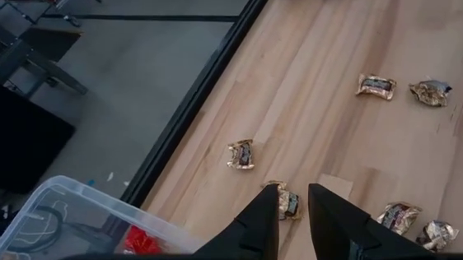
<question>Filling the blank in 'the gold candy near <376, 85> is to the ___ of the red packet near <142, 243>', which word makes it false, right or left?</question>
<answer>left</answer>
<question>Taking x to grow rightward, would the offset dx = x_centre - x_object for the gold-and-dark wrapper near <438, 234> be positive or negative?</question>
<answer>negative</answer>
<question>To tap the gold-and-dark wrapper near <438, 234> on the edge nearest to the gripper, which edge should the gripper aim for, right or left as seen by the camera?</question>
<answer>left</answer>
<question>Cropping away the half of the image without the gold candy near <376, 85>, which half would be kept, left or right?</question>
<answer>right</answer>
